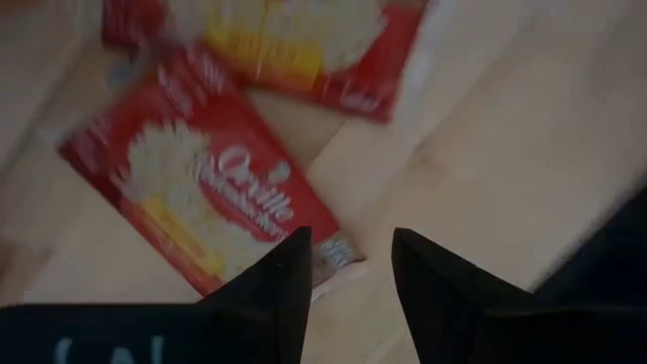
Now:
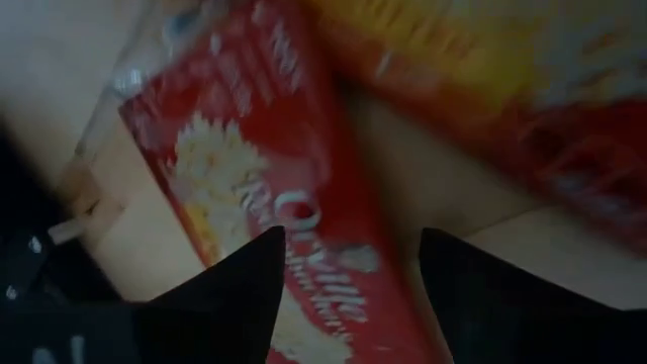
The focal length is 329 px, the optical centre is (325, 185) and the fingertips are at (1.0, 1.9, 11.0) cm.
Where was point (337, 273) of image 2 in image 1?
[269, 191]
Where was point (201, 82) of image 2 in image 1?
[151, 104]
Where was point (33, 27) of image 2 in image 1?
out of view
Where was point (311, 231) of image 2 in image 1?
[246, 171]
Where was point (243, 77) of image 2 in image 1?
[184, 93]
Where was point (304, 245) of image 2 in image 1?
[244, 183]
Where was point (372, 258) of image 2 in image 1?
[286, 167]
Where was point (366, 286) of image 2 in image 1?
[287, 189]
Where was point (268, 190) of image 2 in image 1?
[212, 158]
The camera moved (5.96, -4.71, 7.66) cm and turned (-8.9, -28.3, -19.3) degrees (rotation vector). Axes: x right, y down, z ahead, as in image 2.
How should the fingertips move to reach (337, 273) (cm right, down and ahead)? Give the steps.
Match in image 1: (269, 191)
Lens distortion: small
Corrected for the turn = (269, 191) rotated by (8.9, 28.3, 19.3) degrees = (444, 148)
Parallax in y = 148 − 273 = -125 px
Pixels from centre = 148 − 185 = -37 px
Depth = (focal length × move down − pixels from centre × move ahead) / parallax = (329 × (-4.71) − (-37) × 7.66) / (-125) = (-1549.59 − (-283.42)) / (-125) = -1266.17 / (-125) = 10.1 cm
Right of the camera = (x − centre x) × depth / focal length = (337 − 325) × 10.1 / 329 = 0.4 cm
Down from the camera = (y − centre y) × depth / focal length = (273 − 185) × 10.1 / 329 = 2.7 cm
From the fingertips = (right, down, depth) − fingertips = (0.4, 2.7, 10.1) − (1.0, 1.9, 11.0) = (-0.6, 0.8, -0.9) cm
Is that point where the fingertips would close? yes
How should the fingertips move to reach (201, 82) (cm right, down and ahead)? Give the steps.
Match in image 1: (151, 104)
Lens distortion: small
Corrected for the turn = (151, 104) rotated by (8.9, 28.3, 19.3) degrees = (363, 34)
Parallax in x = 363 − 201 = 162 px
Pixels from centre = 363 − 325 = 38 px
Depth = (focal length × move right − pixels from centre × move ahead) / parallax = (329 × 5.96 − 38 × 7.66) / 162 = (1960.84 − 291.08) / 162 = 1669.76 / 162 = 10.3 cm
Right of the camera = (x − centre x) × depth / focal length = (201 − 325) × 10.3 / 329 = -3.9 cm
Down from the camera = (y − centre y) × depth / focal length = (82 − 185) × 10.3 / 329 = -3.2 cm
From the fingertips = (right, down, depth) − fingertips = (-3.9, -3.2, 10.3) − (1.0, 1.9, 11.0) = (-4.9, -5.1, -0.7) cm
Is that point where the fingertips would close? no
